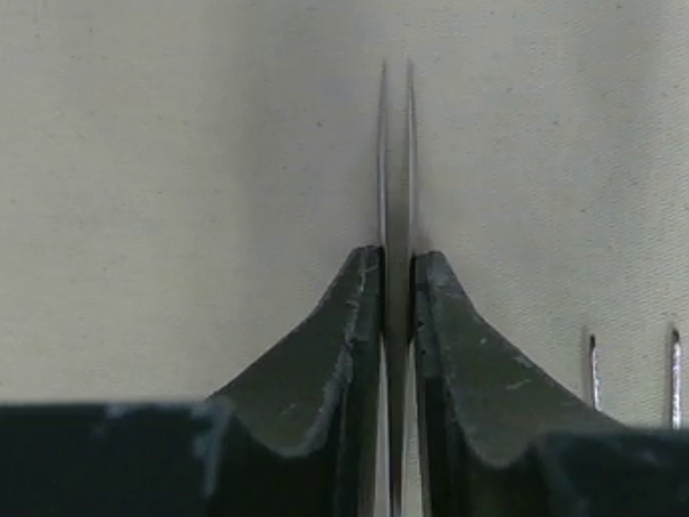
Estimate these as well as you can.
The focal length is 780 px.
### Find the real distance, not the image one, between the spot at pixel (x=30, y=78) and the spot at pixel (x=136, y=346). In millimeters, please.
~59 millimeters

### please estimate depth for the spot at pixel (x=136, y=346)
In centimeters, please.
~16.8 centimeters

